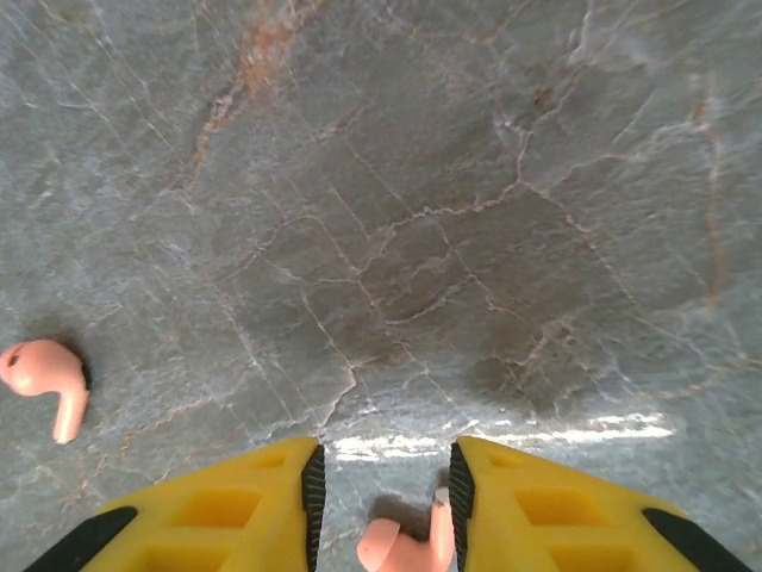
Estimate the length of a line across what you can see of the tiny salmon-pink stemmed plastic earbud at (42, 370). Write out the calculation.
Physical size ≈ 2.6 cm
Edges: (19, 344), (82, 416)
Size in pixels = √((82 − 19)² + (416 − 344)²) = 96 px
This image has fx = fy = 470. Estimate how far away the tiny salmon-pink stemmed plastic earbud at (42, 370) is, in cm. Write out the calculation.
Depth = focal length × physical size / size in pixels = 470 × 2.6 / 96 = 12.7 cm
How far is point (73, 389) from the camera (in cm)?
12.8
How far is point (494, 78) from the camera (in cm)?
8.8
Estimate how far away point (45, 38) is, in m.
0.11
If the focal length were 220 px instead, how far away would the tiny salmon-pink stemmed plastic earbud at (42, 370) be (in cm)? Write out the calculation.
Depth = focal length × physical size / size in pixels = 220 × 2.6 / 96 = 6.0 cm
